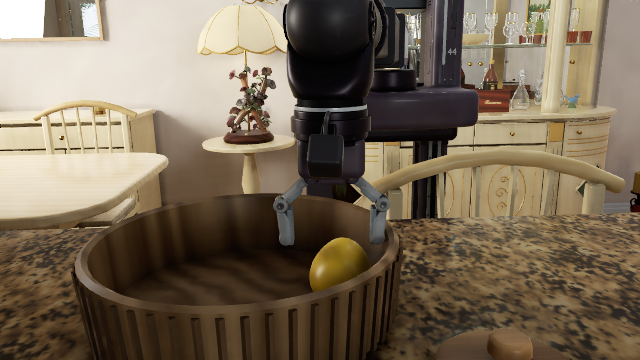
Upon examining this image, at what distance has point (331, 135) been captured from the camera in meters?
0.333

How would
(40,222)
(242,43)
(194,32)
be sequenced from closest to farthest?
(40,222) < (242,43) < (194,32)

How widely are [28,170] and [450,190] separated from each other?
2.118 m

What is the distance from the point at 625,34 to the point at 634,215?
3.044m

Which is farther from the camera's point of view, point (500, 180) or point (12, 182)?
point (500, 180)

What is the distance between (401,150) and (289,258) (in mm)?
2272

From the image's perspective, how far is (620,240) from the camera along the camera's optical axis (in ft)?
2.057

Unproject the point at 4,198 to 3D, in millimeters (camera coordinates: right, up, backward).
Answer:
(-974, -57, -1498)

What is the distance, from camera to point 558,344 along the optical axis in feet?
1.325

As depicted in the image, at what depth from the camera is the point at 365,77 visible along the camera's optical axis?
0.390 m

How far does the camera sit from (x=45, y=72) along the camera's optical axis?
308.5 centimetres

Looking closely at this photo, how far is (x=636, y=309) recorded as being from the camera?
1.499ft

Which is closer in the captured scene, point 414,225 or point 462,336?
point 462,336

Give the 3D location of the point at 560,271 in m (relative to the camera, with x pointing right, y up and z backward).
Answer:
(0.268, -0.102, -0.540)

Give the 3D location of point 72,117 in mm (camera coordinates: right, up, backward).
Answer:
(-1382, 349, -2710)

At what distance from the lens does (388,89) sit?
1.170 m

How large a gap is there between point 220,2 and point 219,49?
60.7 centimetres

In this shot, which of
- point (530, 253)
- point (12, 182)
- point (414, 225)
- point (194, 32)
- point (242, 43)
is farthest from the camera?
point (194, 32)

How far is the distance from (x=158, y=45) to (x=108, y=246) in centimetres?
289.0

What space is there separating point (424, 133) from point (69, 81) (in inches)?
102.29

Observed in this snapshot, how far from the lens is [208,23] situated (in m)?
2.676

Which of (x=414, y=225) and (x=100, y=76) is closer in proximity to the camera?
(x=414, y=225)

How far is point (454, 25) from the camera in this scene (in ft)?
4.137
